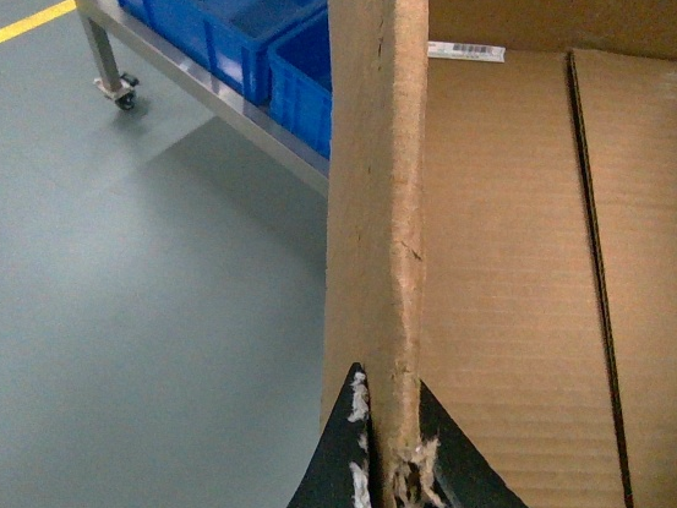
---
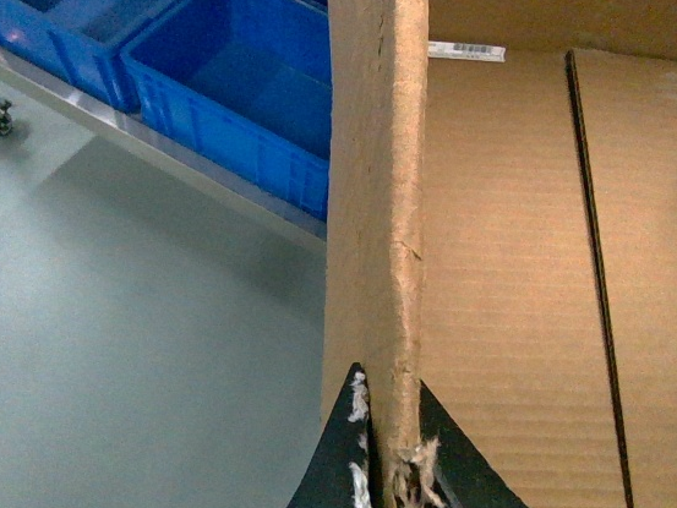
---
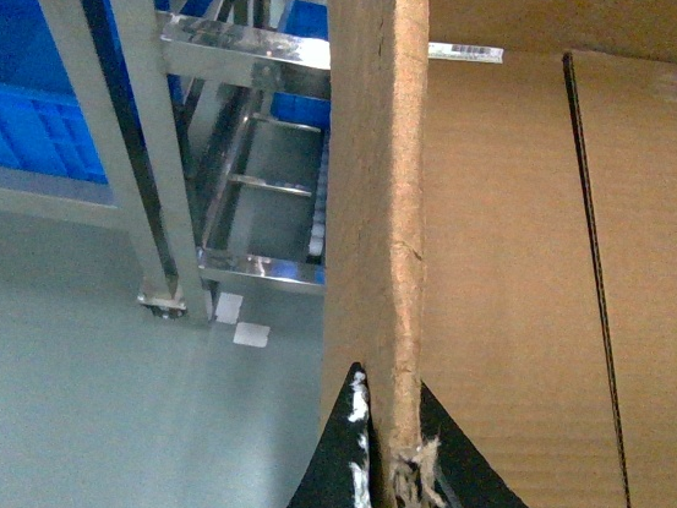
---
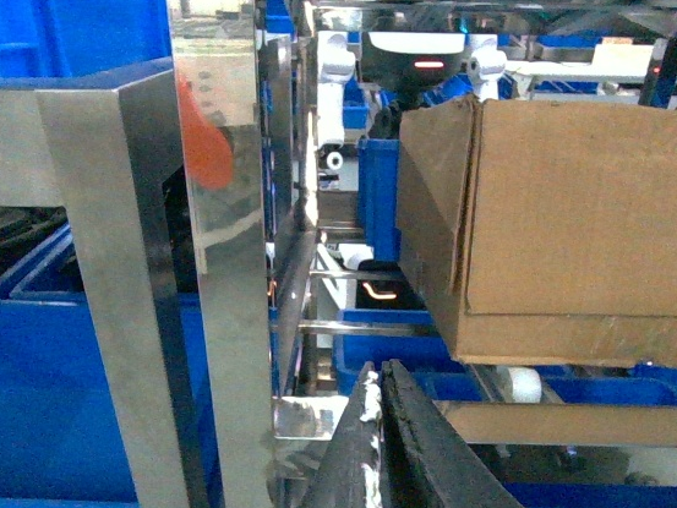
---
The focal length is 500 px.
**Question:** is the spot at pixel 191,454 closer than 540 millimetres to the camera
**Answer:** Yes

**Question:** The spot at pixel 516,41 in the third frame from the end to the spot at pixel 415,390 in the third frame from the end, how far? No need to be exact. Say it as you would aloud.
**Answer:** Three hundred two millimetres

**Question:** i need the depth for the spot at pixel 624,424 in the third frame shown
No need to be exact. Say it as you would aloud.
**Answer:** Two hundred forty-six millimetres

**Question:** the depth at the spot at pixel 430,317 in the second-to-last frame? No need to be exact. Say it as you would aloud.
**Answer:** Two hundred fifty-eight millimetres

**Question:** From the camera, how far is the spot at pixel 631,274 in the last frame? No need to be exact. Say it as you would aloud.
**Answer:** Three hundred sixty-three millimetres

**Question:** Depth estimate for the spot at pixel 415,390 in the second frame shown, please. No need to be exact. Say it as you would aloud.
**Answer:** Seventy millimetres

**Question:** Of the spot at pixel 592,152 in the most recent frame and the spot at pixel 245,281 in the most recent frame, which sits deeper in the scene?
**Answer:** The spot at pixel 592,152 in the most recent frame

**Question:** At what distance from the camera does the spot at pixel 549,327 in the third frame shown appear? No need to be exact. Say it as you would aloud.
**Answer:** Two hundred sixty-one millimetres

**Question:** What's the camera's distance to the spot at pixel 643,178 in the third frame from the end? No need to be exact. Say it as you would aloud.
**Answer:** Two hundred ninety millimetres

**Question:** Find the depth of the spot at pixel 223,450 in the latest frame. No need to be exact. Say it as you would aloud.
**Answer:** Three hundred nine millimetres

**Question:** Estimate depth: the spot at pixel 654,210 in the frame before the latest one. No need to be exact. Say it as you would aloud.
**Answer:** Two hundred eighty-six millimetres

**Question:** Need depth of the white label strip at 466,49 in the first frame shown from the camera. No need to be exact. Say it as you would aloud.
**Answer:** Three hundred twenty-one millimetres

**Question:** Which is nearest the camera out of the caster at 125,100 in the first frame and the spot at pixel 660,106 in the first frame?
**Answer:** The spot at pixel 660,106 in the first frame

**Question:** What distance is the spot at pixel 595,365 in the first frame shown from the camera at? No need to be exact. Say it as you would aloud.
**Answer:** Two hundred fifty-eight millimetres

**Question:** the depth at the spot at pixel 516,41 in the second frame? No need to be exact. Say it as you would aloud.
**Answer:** Three hundred eleven millimetres

